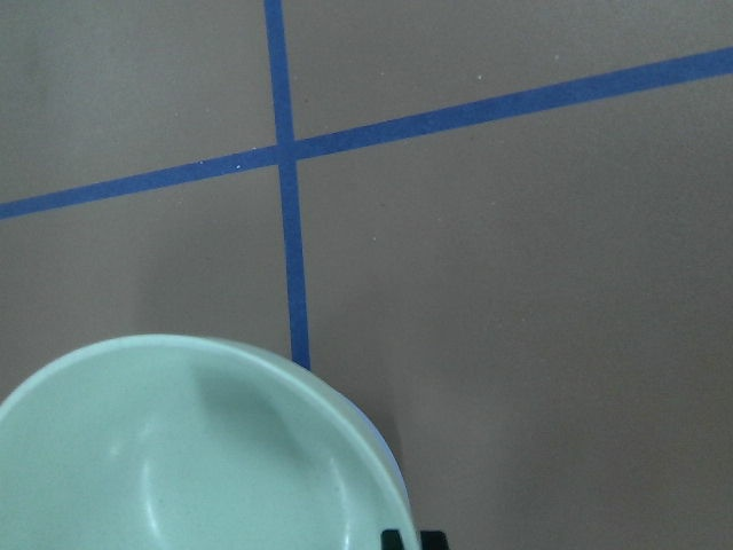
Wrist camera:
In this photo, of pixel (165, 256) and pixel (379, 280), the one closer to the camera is pixel (379, 280).
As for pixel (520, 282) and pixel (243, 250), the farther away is pixel (243, 250).
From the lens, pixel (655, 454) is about 20.6 centimeters away.
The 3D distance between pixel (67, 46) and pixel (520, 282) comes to 30.6 centimeters.
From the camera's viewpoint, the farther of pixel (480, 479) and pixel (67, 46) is pixel (67, 46).
